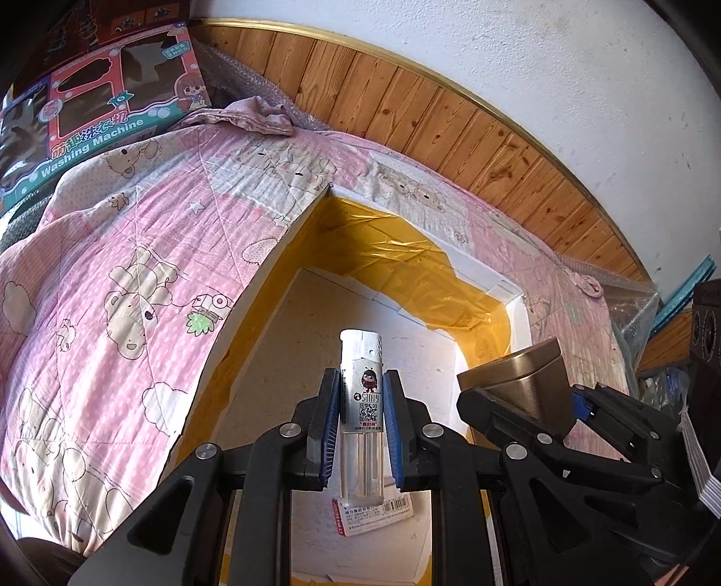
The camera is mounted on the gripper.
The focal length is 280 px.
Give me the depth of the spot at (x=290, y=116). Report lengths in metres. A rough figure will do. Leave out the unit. 0.49
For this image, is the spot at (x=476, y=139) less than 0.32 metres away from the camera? No.
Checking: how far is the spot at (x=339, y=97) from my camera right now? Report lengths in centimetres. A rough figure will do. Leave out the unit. 47
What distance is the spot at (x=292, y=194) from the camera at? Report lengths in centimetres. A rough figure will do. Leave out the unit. 38
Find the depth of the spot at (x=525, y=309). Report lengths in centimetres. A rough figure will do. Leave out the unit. 24
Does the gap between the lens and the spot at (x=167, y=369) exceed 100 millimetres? Yes.
